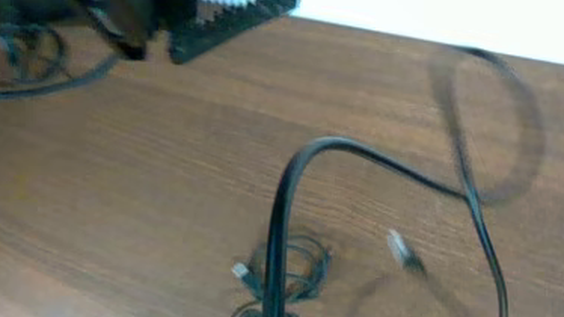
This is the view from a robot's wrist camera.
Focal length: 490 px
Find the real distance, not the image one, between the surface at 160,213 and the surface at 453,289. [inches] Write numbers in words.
Thirteen inches.
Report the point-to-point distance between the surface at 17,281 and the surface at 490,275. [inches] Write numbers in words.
Twenty-one inches.
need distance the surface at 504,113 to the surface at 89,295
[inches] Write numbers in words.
Twenty inches.
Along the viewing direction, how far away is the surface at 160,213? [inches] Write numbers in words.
Twenty-three inches.
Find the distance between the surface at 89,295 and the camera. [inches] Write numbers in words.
Twenty-two inches.
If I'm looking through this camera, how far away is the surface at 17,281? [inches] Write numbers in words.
Twenty-three inches.
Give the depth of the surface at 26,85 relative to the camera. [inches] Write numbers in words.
Twenty-nine inches.
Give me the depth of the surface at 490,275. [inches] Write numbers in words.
Eighteen inches.
